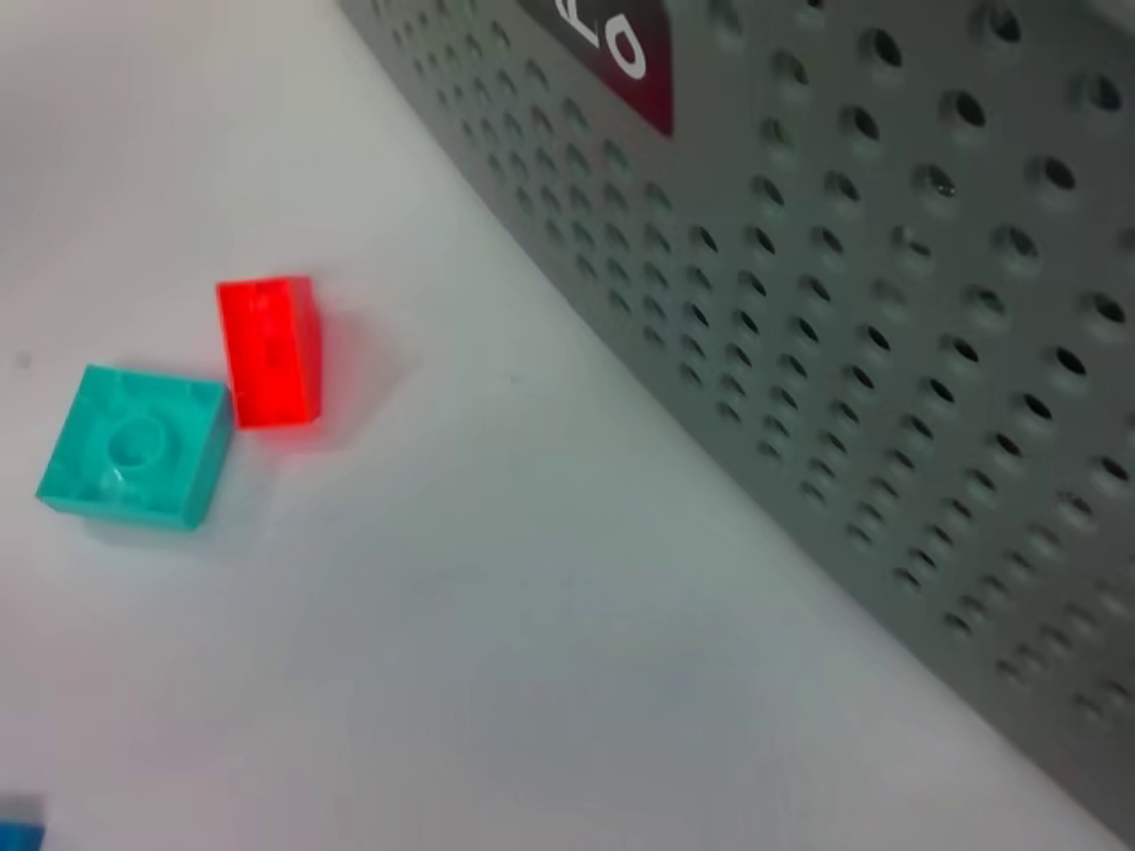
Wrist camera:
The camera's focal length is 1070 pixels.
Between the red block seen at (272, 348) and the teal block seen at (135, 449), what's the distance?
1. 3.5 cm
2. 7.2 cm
1.
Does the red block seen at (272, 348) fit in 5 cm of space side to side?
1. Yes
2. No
1.
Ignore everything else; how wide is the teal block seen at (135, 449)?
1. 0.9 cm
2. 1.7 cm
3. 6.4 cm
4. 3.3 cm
4.
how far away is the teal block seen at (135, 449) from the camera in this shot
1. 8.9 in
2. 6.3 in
1.
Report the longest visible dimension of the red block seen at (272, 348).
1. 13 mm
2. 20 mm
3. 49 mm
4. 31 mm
4.
